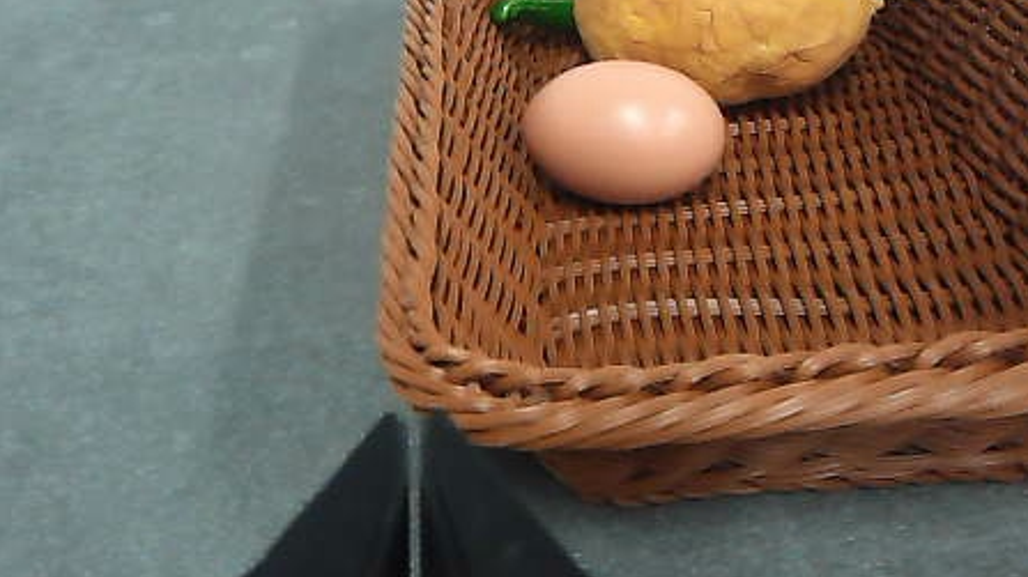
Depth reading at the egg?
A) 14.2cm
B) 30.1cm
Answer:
B
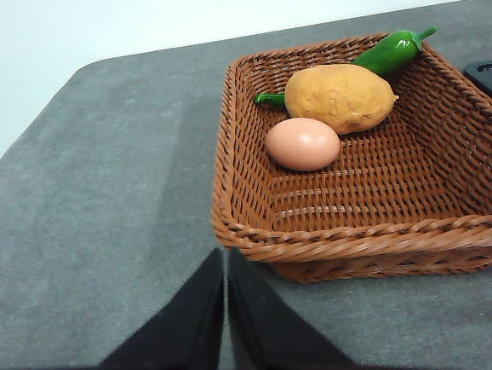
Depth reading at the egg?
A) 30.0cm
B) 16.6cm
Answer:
A
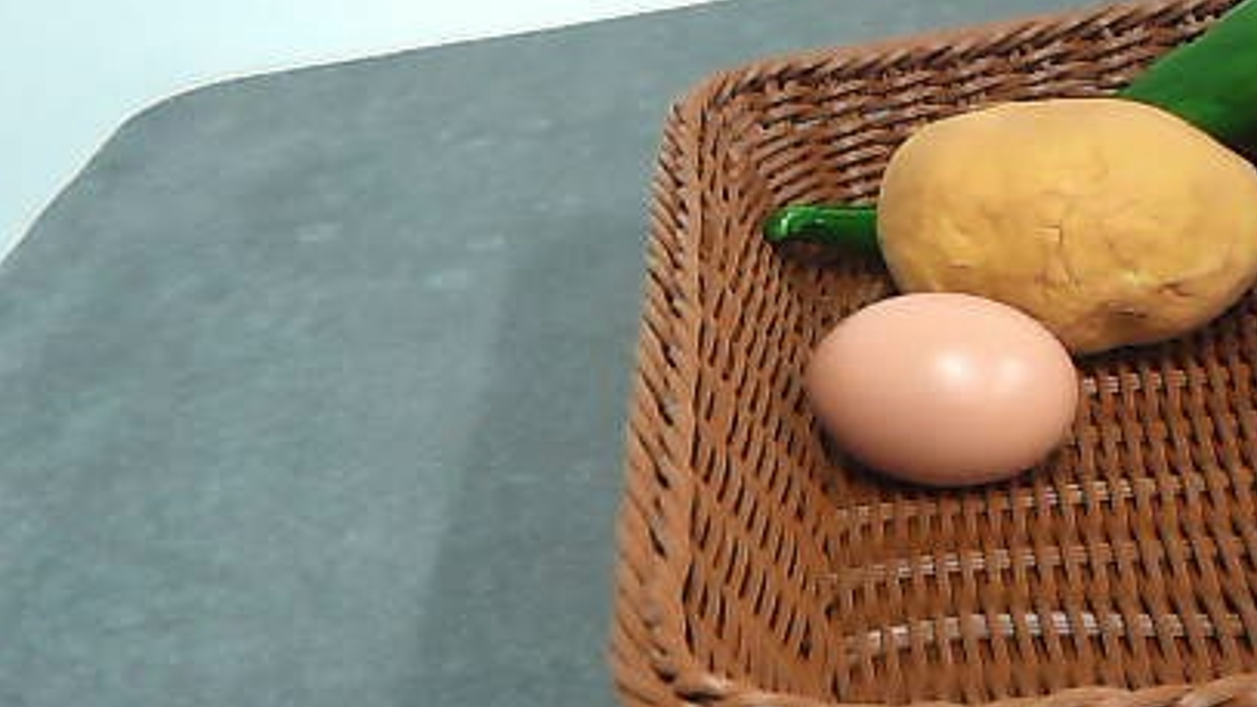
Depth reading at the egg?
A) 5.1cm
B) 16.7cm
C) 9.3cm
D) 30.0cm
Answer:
D
